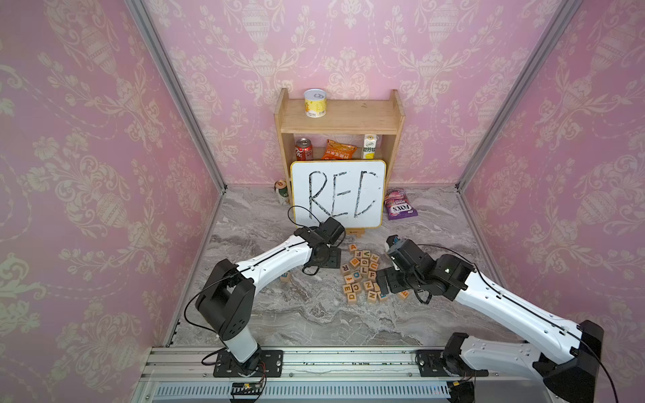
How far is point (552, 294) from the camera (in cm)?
76.8
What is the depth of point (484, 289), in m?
0.475
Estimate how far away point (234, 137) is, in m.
1.056
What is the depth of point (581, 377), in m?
0.381
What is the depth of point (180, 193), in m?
0.942
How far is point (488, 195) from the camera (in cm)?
106.4
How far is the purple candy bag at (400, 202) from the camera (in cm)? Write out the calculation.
Edges: (396, 187), (403, 218)
Physical size ≈ 15.2 cm
Size in the image = √((403 - 396)² + (218 - 187)²) = 32 px
Focal length ≈ 250 px
Distance = focal length · physical size / size in the image = 250 · 15.2 / 32 = 118.8 cm
